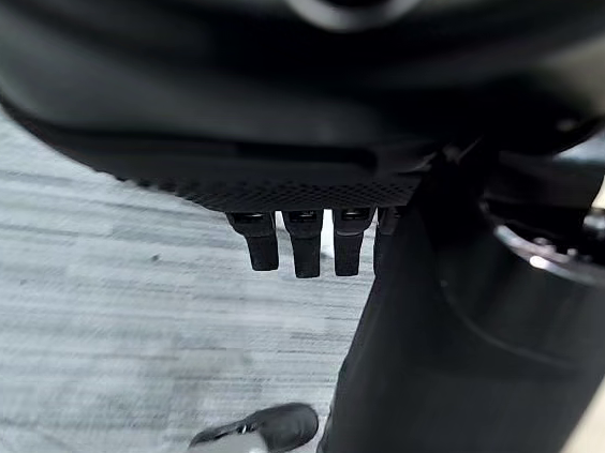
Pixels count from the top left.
distance from pixel (210, 388) to pixel (206, 199)? [inches] Answer in JSON. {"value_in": 22.3}
Who's closer to the camera, pixel (124, 419) or pixel (510, 435)? Answer in JSON. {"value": "pixel (510, 435)"}
Distance, pixel (604, 139) to pixel (510, 435)? [inches] Answer in JSON. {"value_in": 2.3}
Of the two, pixel (206, 199) and pixel (210, 388), which is closest to the camera? Answer in JSON. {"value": "pixel (206, 199)"}
